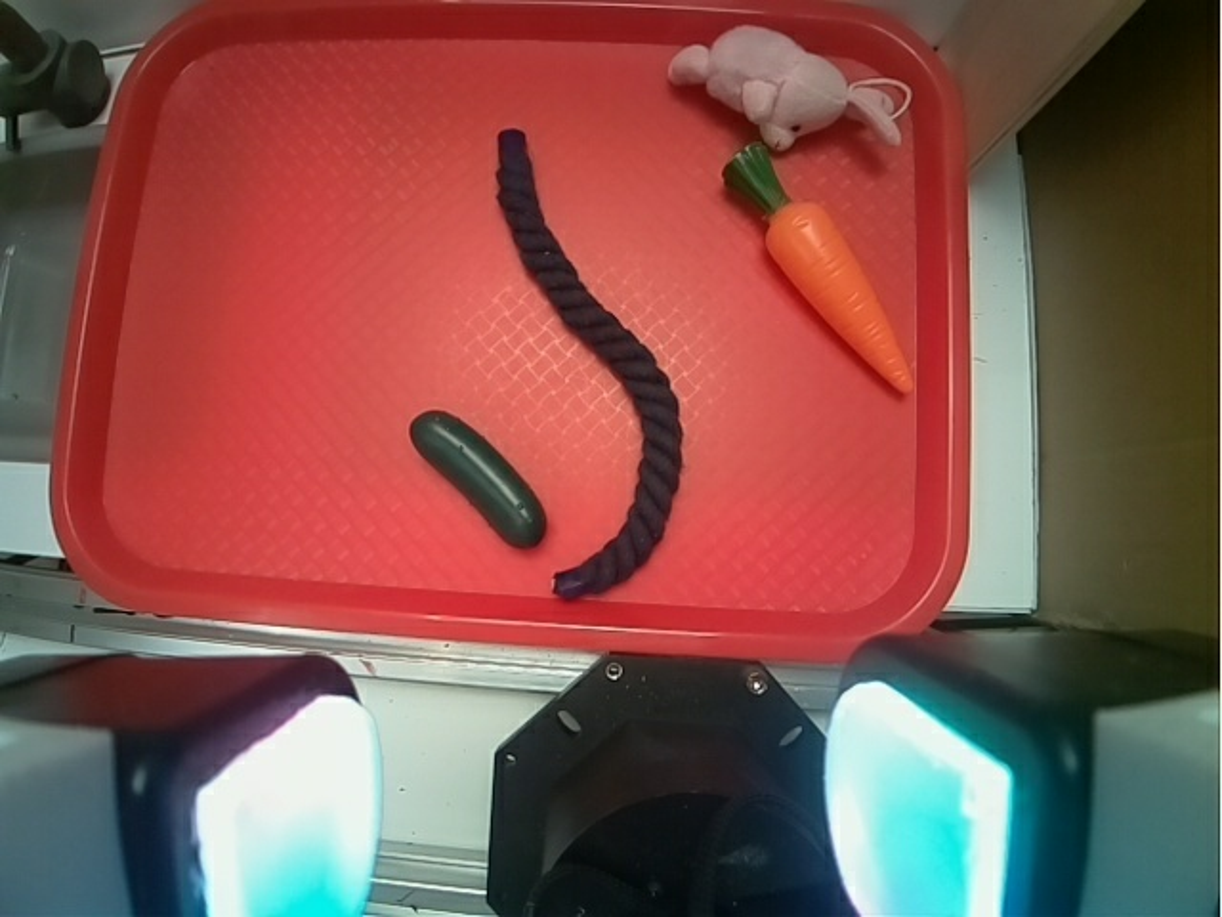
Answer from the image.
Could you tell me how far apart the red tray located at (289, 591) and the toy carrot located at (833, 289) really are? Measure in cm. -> It's about 27.7 cm.
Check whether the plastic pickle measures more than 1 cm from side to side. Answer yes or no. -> yes
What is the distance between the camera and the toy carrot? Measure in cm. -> Approximately 27.3 cm.
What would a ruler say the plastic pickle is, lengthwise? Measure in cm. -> 7.5 cm.
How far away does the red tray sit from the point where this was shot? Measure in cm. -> Around 28.1 cm.
